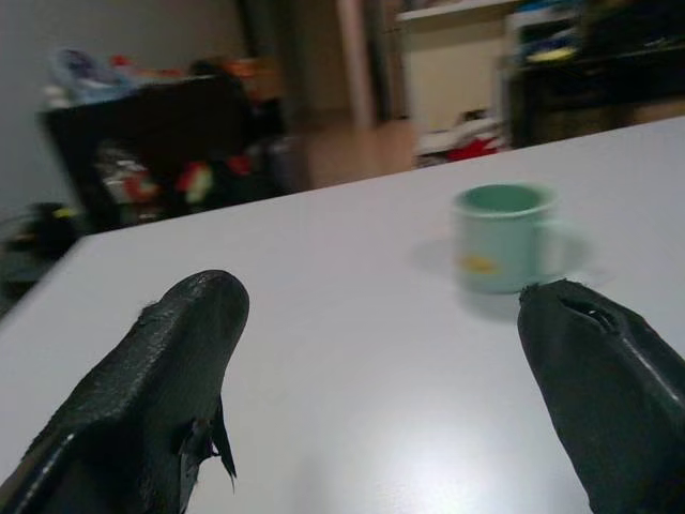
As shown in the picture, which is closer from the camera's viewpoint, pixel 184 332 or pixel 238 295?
pixel 184 332

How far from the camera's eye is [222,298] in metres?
0.09

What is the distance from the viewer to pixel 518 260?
361mm

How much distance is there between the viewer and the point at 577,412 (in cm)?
7.9

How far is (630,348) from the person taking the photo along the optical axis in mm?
68

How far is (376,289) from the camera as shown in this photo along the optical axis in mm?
417

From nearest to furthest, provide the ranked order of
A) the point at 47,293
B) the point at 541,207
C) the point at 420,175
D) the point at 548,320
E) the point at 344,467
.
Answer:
the point at 548,320 → the point at 344,467 → the point at 541,207 → the point at 47,293 → the point at 420,175

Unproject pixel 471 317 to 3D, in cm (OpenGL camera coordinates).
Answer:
(10.2, -4.8, -35.8)

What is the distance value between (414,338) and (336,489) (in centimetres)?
13.7

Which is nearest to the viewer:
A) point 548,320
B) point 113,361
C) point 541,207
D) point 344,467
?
point 113,361

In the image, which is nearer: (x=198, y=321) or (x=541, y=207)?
(x=198, y=321)

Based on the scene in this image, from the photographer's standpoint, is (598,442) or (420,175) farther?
(420,175)

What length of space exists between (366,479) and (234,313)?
0.611 feet

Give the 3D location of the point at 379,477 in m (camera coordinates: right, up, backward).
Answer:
(0.019, -0.122, -0.244)

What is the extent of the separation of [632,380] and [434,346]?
0.897 ft

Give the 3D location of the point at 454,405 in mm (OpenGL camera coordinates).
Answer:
(69, -94, -280)

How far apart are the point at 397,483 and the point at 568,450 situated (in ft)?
0.58

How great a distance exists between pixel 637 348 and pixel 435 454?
0.21m

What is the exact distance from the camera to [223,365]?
0.300 ft

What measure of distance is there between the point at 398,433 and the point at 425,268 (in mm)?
203

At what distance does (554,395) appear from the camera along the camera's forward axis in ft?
0.28

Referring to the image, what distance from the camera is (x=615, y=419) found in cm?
7.0

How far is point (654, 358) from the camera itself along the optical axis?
6.5 centimetres
